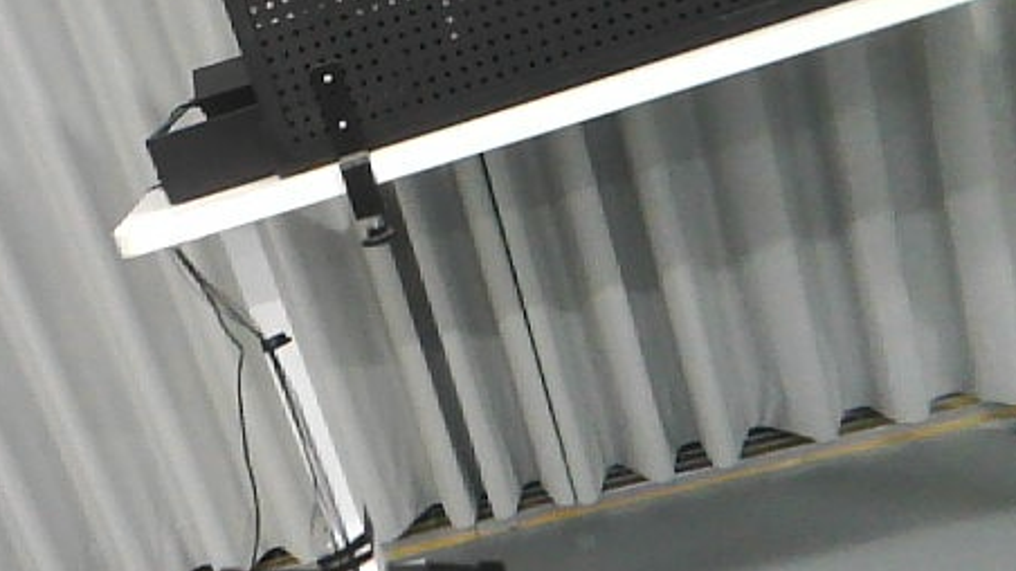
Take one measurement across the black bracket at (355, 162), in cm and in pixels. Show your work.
Actual size ~ 17.8 cm
Edge pixels: (324, 66), (381, 244)
Size in the image = sqrt((381 - 324)**2 + (244 - 66)**2) = 187 px
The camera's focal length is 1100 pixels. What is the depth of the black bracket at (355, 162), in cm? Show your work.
Distance = focal length * actual size / size in the image = 1100 * 17.8 / 187 = 104.7 cm
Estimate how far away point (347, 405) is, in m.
1.945
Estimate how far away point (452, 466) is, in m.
1.946
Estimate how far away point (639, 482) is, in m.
1.958
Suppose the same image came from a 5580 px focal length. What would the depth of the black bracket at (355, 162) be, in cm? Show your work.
Distance = focal length * actual size / size in the image = 5580 * 17.8 / 187 = 531.1 cm
